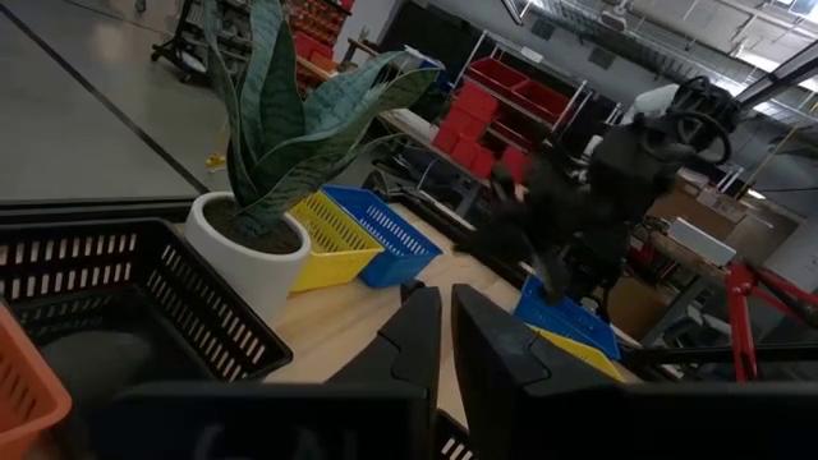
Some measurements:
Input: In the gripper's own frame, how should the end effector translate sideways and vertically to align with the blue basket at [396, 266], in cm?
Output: In gripper coordinates, pointing the fingers straight at the blue basket at [396, 266] calls for a shift of 2.9 centimetres left and 14.3 centimetres down.
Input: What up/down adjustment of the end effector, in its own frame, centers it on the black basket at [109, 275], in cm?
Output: The gripper's vertical error to the black basket at [109, 275], expressed in its own frame, is 6.7 centimetres down.
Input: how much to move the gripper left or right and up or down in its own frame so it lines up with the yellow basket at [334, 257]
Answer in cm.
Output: Move the gripper 8.5 centimetres left and 10.1 centimetres down.
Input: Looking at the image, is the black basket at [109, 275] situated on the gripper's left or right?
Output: It's left for the black basket at [109, 275].
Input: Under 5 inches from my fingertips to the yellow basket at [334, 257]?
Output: No
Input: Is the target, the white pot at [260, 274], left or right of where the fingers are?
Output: Left, that's it.
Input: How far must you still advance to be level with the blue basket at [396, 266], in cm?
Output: About 34.0 centimetres along the axis.
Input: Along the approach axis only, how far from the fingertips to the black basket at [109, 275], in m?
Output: I'd say 0.156 metres.
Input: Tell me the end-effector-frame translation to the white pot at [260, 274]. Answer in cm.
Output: Measured from the fingertips in the gripper frame, the white pot at [260, 274] lies 11.9 centimetres left, 7.2 centimetres down and 17.0 centimetres forward.
